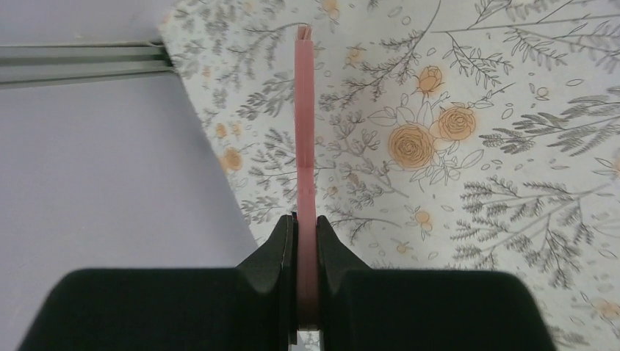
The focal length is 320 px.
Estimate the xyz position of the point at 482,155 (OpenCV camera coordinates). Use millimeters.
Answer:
(132, -15, 239)

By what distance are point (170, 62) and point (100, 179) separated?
0.187 m

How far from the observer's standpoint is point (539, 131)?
215 millimetres

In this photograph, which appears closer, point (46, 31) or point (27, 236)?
point (27, 236)

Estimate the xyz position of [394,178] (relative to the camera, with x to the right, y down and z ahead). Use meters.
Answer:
(0.076, 0.003, 0.286)

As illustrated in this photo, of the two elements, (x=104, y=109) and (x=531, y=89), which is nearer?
(x=531, y=89)

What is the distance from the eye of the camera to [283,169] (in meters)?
0.357

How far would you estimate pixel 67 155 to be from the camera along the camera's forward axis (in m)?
0.335

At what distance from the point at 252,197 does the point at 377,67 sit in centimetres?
22.5

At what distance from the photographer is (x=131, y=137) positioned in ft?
1.278

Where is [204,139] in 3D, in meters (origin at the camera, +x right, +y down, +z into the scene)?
(-0.155, -0.053, 0.464)

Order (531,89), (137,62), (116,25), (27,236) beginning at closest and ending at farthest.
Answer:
(531,89) < (27,236) < (116,25) < (137,62)

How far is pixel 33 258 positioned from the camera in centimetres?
29.3

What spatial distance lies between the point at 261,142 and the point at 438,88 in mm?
198

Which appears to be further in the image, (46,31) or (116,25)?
(116,25)

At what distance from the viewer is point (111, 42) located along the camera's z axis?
14.93 inches

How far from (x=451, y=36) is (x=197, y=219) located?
36.1cm

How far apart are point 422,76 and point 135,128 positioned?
1.125 ft

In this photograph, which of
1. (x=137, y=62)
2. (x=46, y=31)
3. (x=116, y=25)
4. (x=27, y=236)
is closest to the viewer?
(x=27, y=236)

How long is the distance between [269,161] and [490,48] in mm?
239

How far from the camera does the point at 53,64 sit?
1.106ft

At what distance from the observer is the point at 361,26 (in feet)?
0.846

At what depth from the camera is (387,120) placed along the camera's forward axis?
0.272 m
